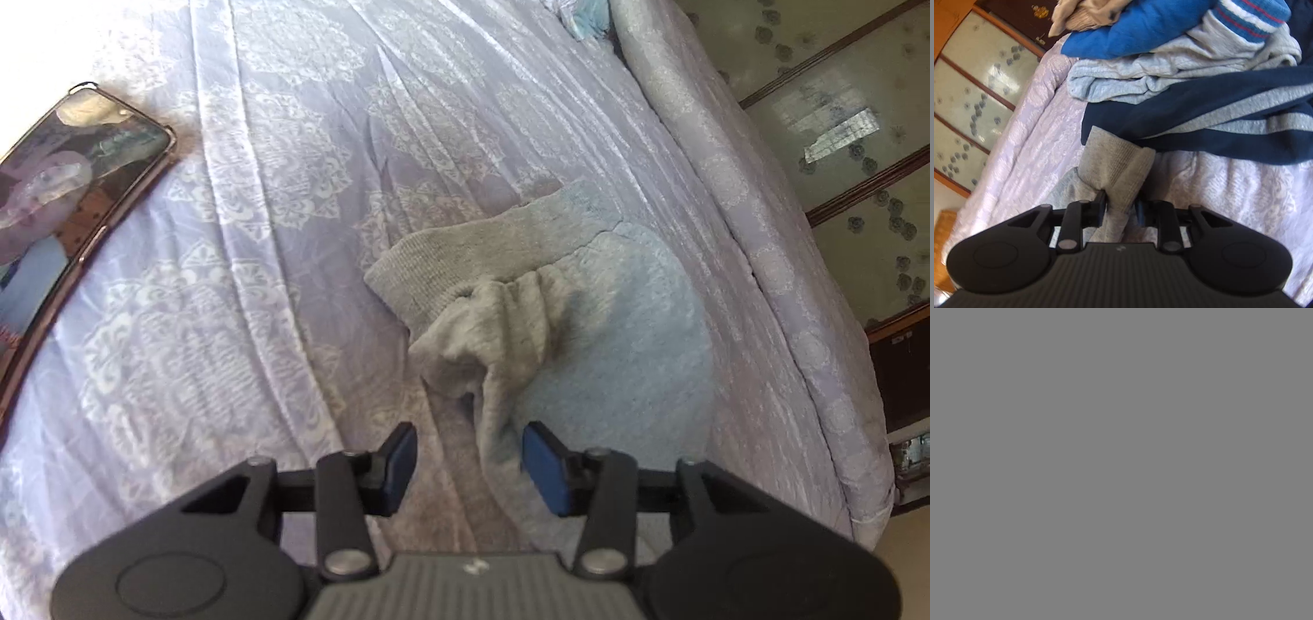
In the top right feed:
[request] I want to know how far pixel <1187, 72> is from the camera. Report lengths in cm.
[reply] 12.5 centimetres
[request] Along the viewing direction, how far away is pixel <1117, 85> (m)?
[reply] 0.187 metres
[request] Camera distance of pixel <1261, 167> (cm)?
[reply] 9.2 centimetres
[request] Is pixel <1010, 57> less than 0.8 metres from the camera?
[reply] no
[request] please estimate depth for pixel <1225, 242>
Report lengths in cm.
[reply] 5.1 centimetres
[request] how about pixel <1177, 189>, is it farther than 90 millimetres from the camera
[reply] yes
